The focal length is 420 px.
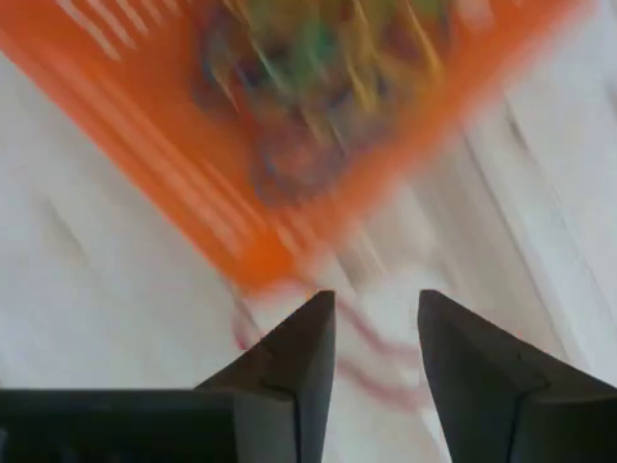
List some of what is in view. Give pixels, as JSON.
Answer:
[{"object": "loose red band", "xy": [399, 394]}]

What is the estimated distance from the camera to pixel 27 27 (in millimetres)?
164

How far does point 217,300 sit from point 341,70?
0.109 meters

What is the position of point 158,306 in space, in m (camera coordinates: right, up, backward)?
(-0.062, -0.031, -0.177)

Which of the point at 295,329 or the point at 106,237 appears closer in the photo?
the point at 295,329

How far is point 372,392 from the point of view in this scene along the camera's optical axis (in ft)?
0.622

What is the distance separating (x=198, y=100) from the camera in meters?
0.171

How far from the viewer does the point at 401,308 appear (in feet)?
0.619

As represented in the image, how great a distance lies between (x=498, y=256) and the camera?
0.192 meters

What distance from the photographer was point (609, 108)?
194 millimetres

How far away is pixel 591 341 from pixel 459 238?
0.301 feet

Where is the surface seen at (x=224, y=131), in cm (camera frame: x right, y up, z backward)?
(-3.4, 4.1, -17.3)

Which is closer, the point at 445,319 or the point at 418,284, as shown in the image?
the point at 445,319

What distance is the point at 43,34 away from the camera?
0.542ft

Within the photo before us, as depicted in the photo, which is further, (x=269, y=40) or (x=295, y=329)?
(x=269, y=40)

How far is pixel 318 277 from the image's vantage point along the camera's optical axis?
184mm

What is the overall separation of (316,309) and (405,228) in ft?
0.348
